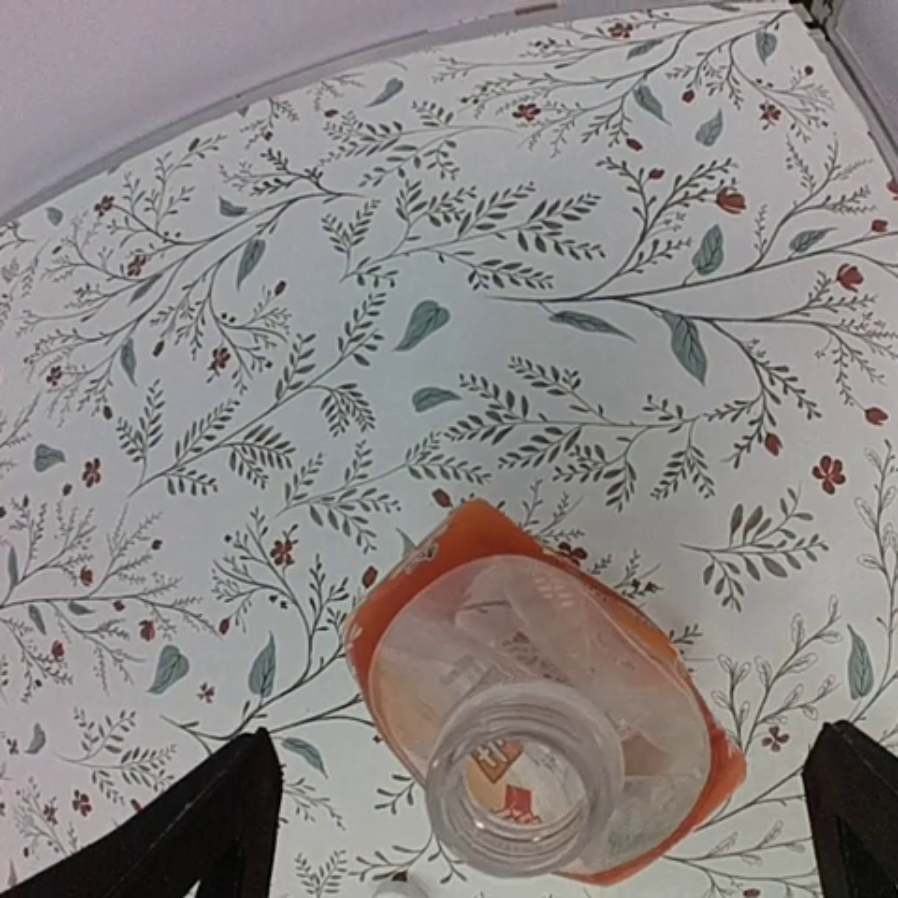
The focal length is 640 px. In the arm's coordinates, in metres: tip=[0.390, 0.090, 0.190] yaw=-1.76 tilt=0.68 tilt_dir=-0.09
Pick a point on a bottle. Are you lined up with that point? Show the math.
Bottle: at (565, 749)
Where the gripper would land if lowered straight down: (551, 740)
Gap right in the picture: about 0.003 m
Gap up in the picture: about -0.003 m
Picture right, in the arm's axes = (cos(yaw), sin(yaw)) = (cos(-1.76), sin(-1.76)) = (-0.188, -0.982)
Picture up, in the arm's axes = (-sin(yaw), cos(yaw)) = (0.982, -0.188)
Move = gap right * picture right + gap up * picture up = 0.003 * (-0.188, -0.982) + (-0.003) * (0.982, -0.188) = (-0.004, -0.002) m
Goal = tip + move = (0.390, 0.090) + (-0.004, -0.002) = (0.386, 0.088) m
Distance to move = sqrt((-0.004)^2 + (-0.002)^2) = 0.004 m
Lined up (within 0.02 m)? 0.004 < 0.02, so yes
